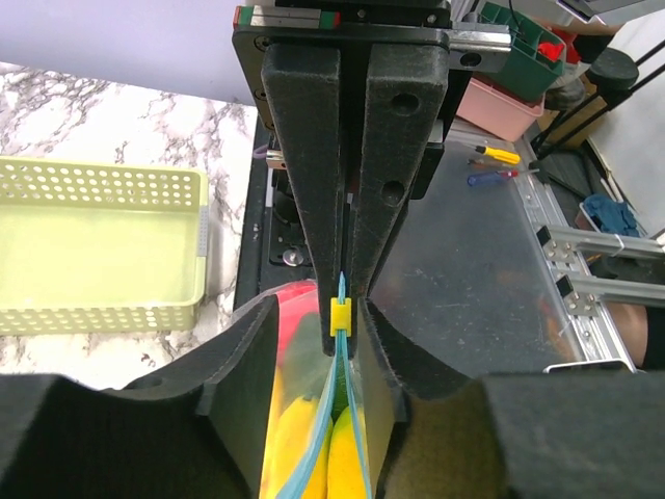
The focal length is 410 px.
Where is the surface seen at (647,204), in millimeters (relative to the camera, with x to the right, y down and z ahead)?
(1689, -273, 2180)

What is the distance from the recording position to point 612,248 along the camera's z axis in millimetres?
763

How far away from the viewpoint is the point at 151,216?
58.8 cm

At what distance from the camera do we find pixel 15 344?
451mm

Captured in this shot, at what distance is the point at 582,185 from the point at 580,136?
0.36 metres

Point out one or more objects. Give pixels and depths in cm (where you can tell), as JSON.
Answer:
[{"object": "pale green mesh basket", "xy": [99, 250]}, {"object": "slider", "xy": [341, 316], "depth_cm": 16.1}, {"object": "zipper", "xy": [316, 441]}]

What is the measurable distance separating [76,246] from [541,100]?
37.63 inches

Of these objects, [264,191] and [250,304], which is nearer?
[250,304]

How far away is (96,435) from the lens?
0.137ft

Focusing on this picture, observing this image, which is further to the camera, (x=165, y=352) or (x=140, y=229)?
(x=140, y=229)

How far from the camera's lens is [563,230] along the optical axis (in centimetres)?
75.6

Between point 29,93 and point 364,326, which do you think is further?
point 29,93

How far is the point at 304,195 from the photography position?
14.1cm

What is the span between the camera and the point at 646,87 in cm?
219.5

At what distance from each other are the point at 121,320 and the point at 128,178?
199mm

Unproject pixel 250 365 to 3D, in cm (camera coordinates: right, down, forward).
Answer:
(-2.0, 2.7, 9.8)

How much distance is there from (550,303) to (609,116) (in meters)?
2.35

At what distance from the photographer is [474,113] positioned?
0.92 meters
